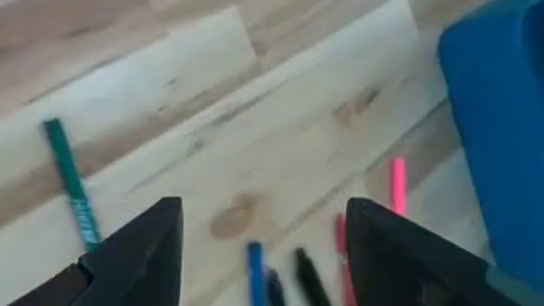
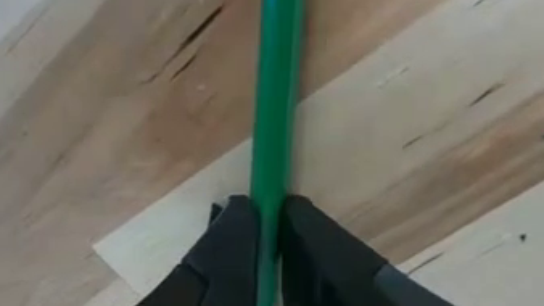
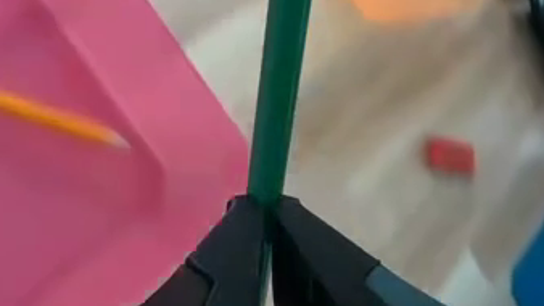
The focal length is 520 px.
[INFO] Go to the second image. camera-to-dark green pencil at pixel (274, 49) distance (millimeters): 88
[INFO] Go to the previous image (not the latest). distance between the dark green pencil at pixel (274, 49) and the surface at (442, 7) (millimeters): 29
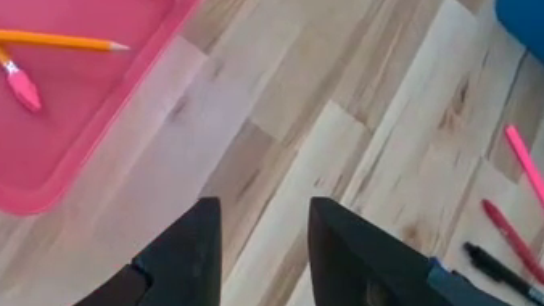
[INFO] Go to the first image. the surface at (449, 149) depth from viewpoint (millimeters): 421
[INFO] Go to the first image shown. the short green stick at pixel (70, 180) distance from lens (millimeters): 240
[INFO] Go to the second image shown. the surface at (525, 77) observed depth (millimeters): 95
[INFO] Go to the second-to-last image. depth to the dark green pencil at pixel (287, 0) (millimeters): 86
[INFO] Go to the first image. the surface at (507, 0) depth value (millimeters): 411
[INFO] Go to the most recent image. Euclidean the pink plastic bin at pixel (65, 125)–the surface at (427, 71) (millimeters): 274
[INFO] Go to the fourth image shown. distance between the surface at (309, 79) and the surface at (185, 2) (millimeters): 102
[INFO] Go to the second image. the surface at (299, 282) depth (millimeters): 83
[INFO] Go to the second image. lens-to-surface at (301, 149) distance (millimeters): 98
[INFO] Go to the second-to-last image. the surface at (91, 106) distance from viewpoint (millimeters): 246
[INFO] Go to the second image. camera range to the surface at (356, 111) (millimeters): 96
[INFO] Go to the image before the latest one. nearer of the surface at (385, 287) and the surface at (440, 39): surface at (385, 287)
